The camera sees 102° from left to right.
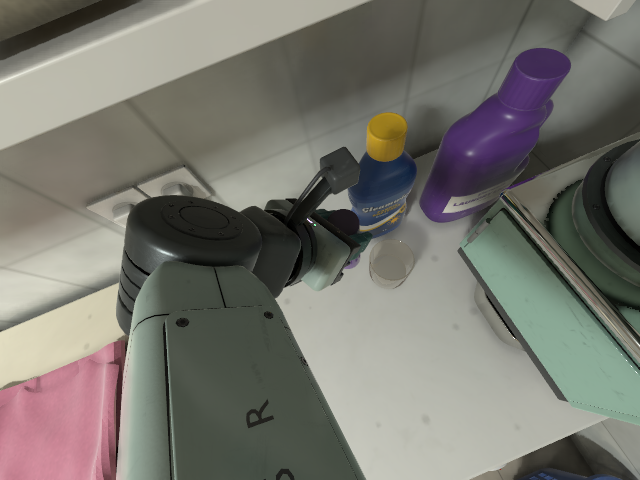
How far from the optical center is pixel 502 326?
1.351 ft

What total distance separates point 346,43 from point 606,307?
416 mm

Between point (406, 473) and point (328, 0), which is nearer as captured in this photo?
point (328, 0)

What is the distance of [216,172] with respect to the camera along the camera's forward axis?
1.509ft

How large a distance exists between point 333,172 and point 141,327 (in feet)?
0.476

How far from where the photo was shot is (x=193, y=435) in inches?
2.54

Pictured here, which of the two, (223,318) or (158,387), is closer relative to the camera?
(158,387)

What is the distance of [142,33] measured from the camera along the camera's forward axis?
0.088m

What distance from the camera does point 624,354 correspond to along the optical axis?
0.766 ft

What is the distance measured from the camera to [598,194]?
23.9 centimetres

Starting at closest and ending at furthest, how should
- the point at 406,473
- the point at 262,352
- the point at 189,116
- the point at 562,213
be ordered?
the point at 262,352, the point at 562,213, the point at 189,116, the point at 406,473

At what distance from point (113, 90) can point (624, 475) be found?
151.0cm

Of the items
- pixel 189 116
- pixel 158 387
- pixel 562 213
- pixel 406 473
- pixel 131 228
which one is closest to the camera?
pixel 158 387

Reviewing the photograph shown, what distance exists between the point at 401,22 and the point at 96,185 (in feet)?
1.664

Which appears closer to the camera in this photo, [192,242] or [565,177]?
[192,242]

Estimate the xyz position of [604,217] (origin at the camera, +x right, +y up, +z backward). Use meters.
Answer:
(0.254, 0.020, -0.230)

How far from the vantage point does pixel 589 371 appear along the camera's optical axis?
27.5cm

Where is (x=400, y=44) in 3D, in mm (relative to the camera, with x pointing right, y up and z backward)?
(120, 290, -382)

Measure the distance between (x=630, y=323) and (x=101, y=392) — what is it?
756 mm

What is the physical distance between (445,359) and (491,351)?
0.252 feet

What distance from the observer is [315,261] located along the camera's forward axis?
0.760ft

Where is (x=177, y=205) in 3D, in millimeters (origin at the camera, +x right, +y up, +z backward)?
(-81, 20, -147)

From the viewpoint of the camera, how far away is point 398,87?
0.447 metres
